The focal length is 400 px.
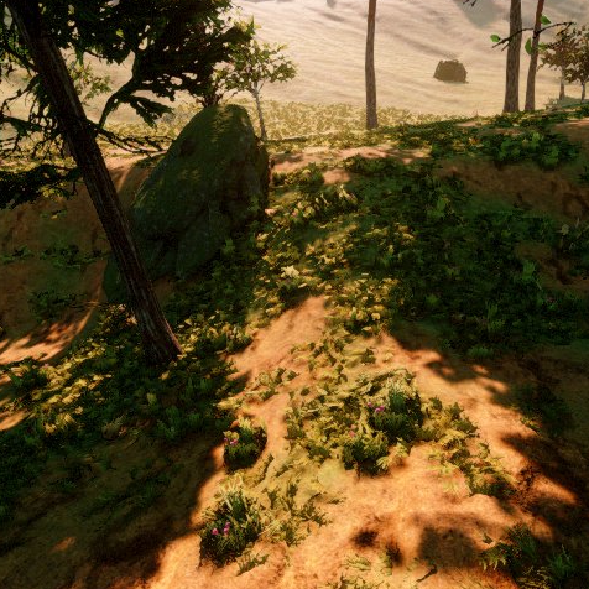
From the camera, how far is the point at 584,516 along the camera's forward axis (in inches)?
131

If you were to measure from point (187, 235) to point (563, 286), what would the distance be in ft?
31.0

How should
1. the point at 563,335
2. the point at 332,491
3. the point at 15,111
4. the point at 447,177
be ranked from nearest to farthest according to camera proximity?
1. the point at 332,491
2. the point at 563,335
3. the point at 447,177
4. the point at 15,111

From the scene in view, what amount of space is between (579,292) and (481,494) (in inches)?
247

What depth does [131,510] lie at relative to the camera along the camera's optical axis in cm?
466

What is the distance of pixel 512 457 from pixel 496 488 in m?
0.61

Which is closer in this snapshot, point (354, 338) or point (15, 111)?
point (354, 338)

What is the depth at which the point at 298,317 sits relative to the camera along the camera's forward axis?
7995 mm

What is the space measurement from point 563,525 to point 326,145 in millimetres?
14839

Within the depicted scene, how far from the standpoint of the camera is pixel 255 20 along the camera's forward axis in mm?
76443

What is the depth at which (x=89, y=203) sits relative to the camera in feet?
43.8

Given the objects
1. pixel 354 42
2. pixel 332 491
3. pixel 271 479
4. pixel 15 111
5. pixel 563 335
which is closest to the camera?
pixel 332 491

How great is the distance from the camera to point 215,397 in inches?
254

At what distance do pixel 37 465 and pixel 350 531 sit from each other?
4683mm

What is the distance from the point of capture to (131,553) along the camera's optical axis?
161 inches

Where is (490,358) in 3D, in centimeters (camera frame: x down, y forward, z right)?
(97, 580, 300)

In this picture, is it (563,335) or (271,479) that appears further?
(563,335)

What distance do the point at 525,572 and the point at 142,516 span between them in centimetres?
383

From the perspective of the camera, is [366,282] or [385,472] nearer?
[385,472]

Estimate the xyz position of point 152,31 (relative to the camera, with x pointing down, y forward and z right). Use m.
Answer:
(-5.20, 8.14, -2.76)

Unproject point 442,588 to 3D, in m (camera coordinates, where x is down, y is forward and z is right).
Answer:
(2.07, 2.69, 1.05)

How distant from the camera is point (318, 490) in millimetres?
3991

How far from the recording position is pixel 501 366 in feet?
18.6
